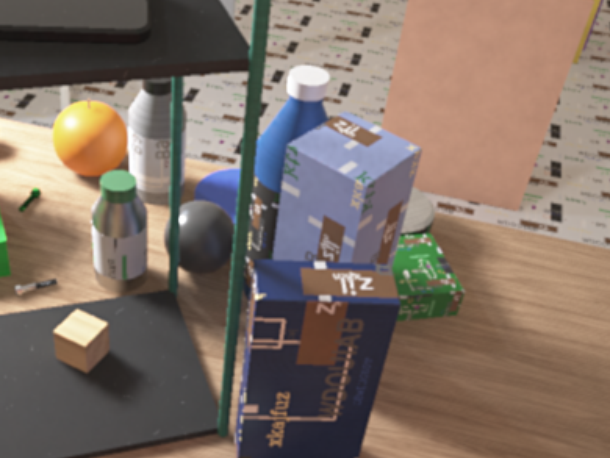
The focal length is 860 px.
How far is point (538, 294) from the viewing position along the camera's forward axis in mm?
821

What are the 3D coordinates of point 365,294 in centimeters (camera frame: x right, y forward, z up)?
(3.6, 52.0, -4.0)

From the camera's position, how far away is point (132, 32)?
447 mm

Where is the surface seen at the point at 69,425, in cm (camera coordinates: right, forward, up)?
(-17.6, 61.9, -14.7)

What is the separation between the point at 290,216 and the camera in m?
0.63

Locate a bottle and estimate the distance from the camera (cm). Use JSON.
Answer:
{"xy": [119, 233], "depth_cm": 71.3}

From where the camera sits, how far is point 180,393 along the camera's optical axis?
0.66m

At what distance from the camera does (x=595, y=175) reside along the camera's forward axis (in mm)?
2815

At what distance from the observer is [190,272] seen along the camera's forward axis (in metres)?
0.77

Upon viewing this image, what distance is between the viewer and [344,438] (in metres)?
0.59

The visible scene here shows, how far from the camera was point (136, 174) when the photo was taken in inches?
33.28
